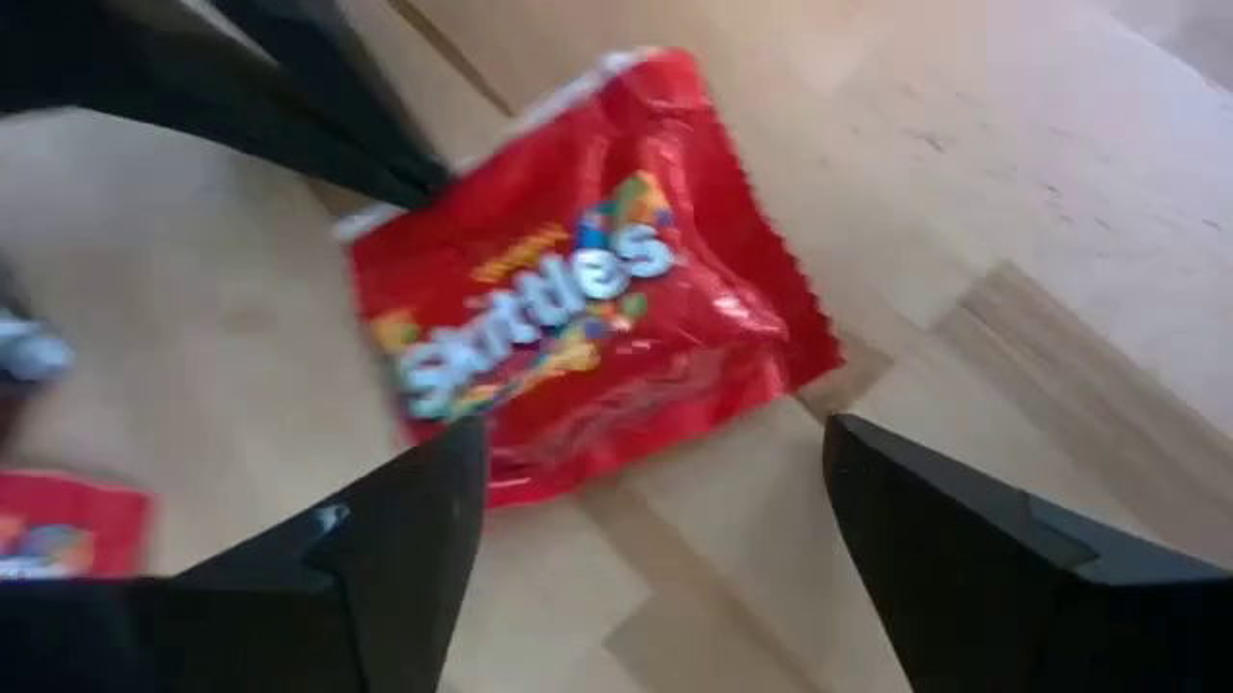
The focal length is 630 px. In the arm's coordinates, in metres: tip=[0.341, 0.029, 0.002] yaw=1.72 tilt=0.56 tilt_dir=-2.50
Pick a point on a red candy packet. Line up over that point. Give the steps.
Red candy packet: pixel (588, 305)
Spot straight below the gripper: (682, 447)
Error right in the image ≈ -0.018 m
Error up in the image ≈ 0.027 m
Image right, in the arm's axes = (cos(yaw), sin(yaw)) = (cos(1.72), sin(1.72)) = (-0.149, 0.989)
Image up, in the arm's axes = (-sin(yaw), cos(yaw)) = (-0.989, -0.149)
Move = error right × image right + error up × image up = -0.018 × (-0.149, 0.989) + 0.027 × (-0.989, -0.149) = (-0.024, -0.022) m
New position = tip + move = (0.341, 0.029) + (-0.024, -0.022) = (0.317, 0.007) m
Distance to move = √((-0.024)² + (-0.022)²) = 0.033 m
Already lined up (within 0.02 m)? 0.033 ≥ 0.02, so no
